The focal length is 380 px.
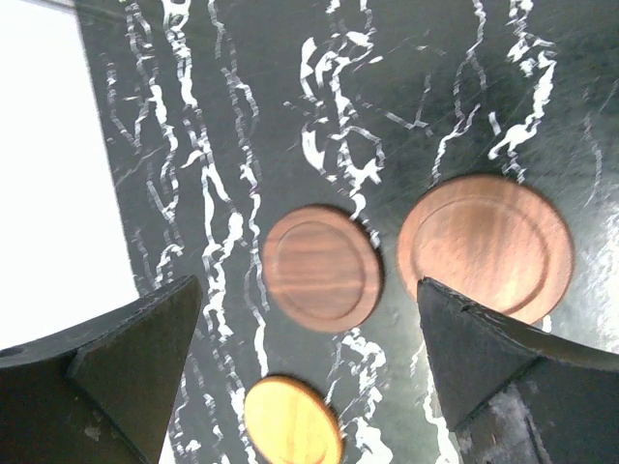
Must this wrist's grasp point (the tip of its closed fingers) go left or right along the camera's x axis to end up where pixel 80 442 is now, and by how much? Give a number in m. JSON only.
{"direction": "left", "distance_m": 0.045}

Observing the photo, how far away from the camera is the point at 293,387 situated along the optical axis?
29.1 cm

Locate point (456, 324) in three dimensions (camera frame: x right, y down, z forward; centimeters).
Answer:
(4.2, 2.5, 10.8)

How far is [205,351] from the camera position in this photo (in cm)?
34.2

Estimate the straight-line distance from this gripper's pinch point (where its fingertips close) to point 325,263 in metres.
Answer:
0.102

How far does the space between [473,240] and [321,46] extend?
144 mm

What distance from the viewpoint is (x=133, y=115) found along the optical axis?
31.6cm

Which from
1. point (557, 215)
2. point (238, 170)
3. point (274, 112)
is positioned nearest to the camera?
point (557, 215)

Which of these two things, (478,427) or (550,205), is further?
(550,205)

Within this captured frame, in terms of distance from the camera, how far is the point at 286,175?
25.8cm

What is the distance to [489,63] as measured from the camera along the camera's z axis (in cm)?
18.7

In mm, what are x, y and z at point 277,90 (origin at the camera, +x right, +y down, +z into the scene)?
(-22, -95, 247)

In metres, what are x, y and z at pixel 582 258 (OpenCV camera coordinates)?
(0.136, 0.012, 0.187)

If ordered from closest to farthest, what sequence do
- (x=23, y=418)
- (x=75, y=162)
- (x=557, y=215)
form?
(x=23, y=418) < (x=557, y=215) < (x=75, y=162)

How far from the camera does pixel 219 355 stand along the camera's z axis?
1.099 feet

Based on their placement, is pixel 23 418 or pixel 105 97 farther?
pixel 105 97

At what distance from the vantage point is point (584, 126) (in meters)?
0.174

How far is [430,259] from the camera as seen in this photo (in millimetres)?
217

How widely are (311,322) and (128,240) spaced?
20.6 centimetres

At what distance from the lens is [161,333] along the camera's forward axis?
0.368 feet

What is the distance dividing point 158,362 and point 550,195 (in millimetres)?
191

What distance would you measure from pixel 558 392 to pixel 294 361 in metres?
0.248

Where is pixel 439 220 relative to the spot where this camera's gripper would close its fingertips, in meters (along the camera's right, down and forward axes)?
(0.074, -0.027, 0.061)

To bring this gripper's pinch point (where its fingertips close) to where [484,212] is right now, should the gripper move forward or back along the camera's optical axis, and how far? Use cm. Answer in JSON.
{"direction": "forward", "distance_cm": 4.9}

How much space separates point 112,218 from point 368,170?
0.864ft

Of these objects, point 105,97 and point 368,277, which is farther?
point 105,97

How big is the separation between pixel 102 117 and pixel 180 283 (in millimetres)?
277
